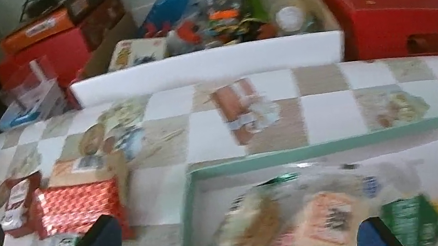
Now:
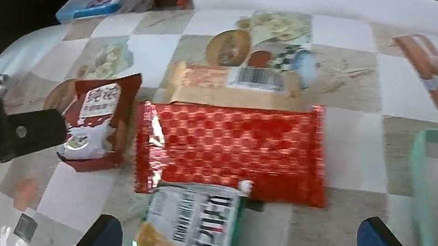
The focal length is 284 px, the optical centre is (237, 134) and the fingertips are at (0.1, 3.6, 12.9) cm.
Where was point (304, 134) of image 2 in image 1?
[109, 194]
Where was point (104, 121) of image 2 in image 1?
[20, 204]
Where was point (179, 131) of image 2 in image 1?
[51, 205]
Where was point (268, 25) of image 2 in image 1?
[117, 114]
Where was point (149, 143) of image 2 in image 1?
[40, 213]
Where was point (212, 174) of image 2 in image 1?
[70, 227]
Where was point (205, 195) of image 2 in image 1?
[61, 238]
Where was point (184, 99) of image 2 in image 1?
[52, 185]
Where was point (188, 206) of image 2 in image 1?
[53, 245]
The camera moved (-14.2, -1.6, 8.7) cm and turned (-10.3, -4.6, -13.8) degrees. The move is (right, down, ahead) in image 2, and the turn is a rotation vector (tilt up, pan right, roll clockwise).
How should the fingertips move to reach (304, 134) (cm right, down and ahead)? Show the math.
In image 1: (109, 194)
Lens distortion: too large to triangulate
Depth ~ 16.2 cm
Right of the camera = (x - centre x) * depth / focal length = (304 - 237) * 16.2 / 284 = 3.8 cm
Down from the camera = (y - centre y) * depth / focal length = (134 - 134) * 16.2 / 284 = 0.0 cm
From the fingertips = (right, down, depth) - fingertips = (3.8, 0.0, 16.2) - (0.1, 3.6, 12.9) = (3.7, -3.6, 3.3) cm
Between the fingers? no
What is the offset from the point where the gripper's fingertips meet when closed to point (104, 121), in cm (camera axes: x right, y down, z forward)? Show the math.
In image 1: (20, 204)
Lens distortion: too large to triangulate
Depth ~ 19.0 cm
Right of the camera ~ -9.6 cm
Down from the camera ~ -0.9 cm
From the fingertips = (right, down, depth) - fingertips = (-9.6, -0.9, 19.0) - (0.1, 3.6, 12.9) = (-9.7, -4.5, 6.1) cm
Between the fingers? no
